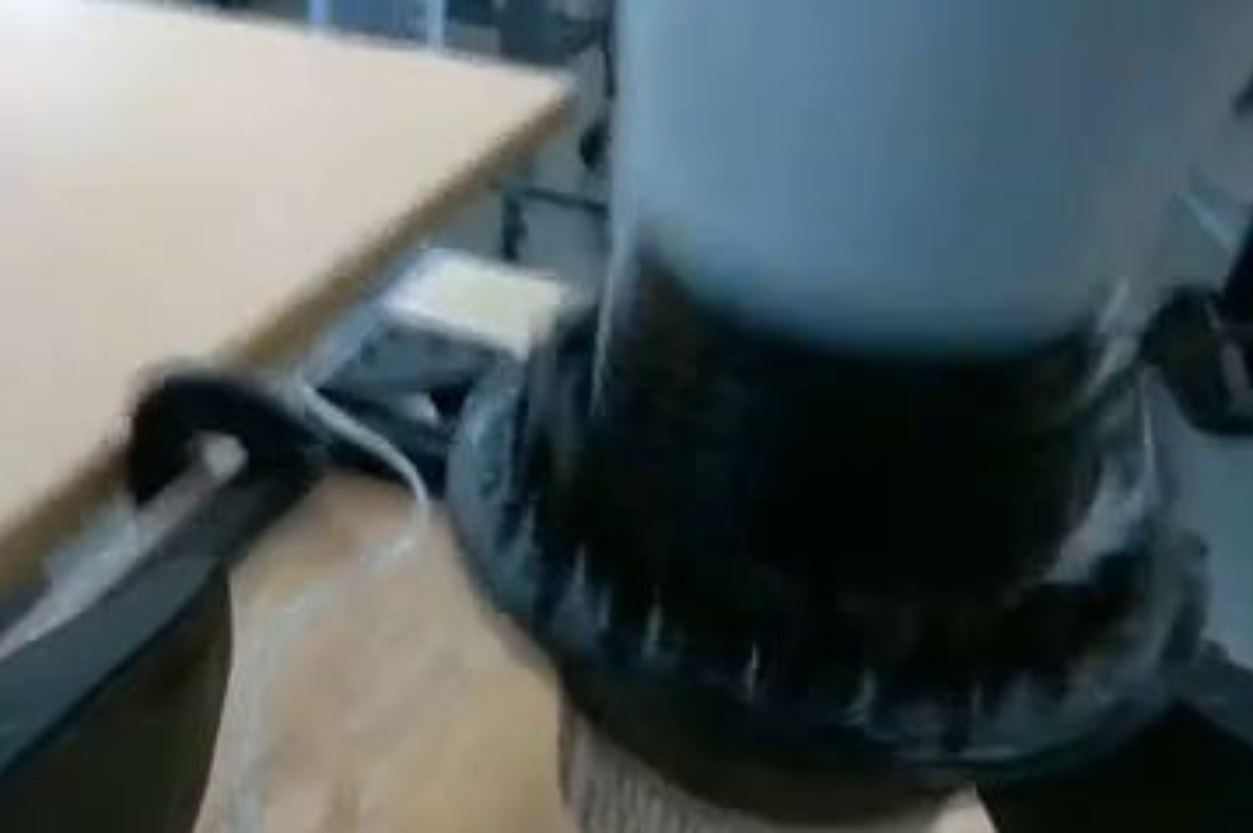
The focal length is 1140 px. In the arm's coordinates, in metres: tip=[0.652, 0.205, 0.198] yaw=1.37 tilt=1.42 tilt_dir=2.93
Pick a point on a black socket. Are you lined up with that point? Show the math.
Black socket: at (824, 505)
Where the gripper would land if it went straight down: below the image
Error right in the image ≈ 0.011 m
Error up in the image ≈ -0.027 m, ignoring height (the point only appears above the landing spot because of the viewpoint)
Image right, in the arm's axes = (cos(yaw), sin(yaw)) = (cos(1.37), sin(1.37)) = (0.199, 0.980)
Image up, in the arm's axes = (-sin(yaw), cos(yaw)) = (-0.980, 0.199)
Move = error right × image right + error up × image up = 0.011 × (0.199, 0.980) + (-0.027) × (-0.980, 0.199) = (0.029, 0.005) m
Goal = tip + move = (0.652, 0.205) + (0.029, 0.005) = (0.681, 0.210) m
Length of the move = √(0.029² + 0.005²) = 0.029 m
Lined up (within 0.02 m)? 0.029 ≥ 0.02, so no
